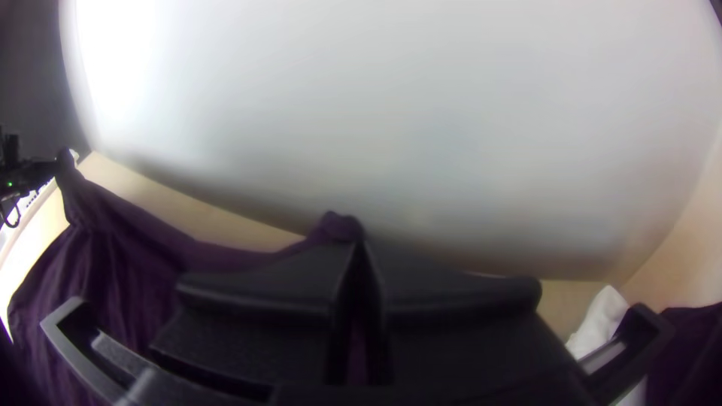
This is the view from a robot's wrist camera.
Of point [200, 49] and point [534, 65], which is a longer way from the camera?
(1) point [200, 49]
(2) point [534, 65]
1
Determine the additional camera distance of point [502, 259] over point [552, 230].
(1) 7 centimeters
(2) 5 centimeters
2
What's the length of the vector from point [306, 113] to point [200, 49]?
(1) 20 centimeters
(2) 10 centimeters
1
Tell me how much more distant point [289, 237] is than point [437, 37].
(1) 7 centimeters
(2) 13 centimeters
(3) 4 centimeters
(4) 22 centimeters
1
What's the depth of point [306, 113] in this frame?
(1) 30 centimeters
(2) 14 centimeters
1
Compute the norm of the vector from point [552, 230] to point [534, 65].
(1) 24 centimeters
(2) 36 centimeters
1
